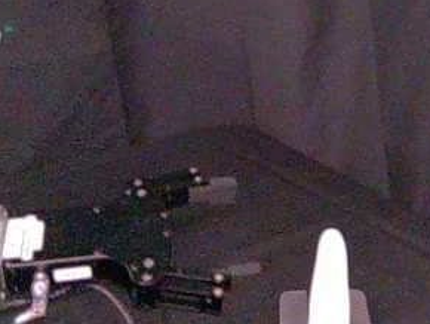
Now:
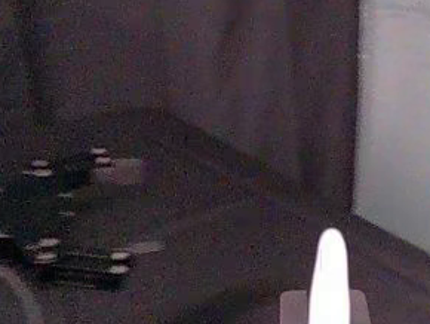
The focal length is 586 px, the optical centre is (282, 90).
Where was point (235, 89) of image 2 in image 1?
[320, 104]
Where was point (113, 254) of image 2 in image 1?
[213, 279]
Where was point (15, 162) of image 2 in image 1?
[114, 182]
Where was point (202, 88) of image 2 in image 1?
[288, 104]
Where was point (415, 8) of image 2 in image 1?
out of view
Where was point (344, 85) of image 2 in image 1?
out of view
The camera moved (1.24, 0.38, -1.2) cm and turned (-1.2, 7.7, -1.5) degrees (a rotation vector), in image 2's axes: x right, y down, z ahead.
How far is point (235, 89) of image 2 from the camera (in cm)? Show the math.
In image 1: (320, 104)
Lens distortion: small
Corrected for the turn = (320, 104) rotated by (1.2, -7.7, 1.5) degrees = (241, 92)
Parallax in x = 241 - 235 = 6 px, too small to triangulate
Estimated depth ≈ 94.3 cm
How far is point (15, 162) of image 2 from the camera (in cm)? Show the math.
In image 1: (114, 182)
Lens distortion: small
Corrected for the turn = (114, 182) rotated by (1.2, -7.7, 1.5) degrees = (23, 168)
Parallax in x = 23 - 15 = 8 px, too small to triangulate
Estimated depth ≈ 73.0 cm
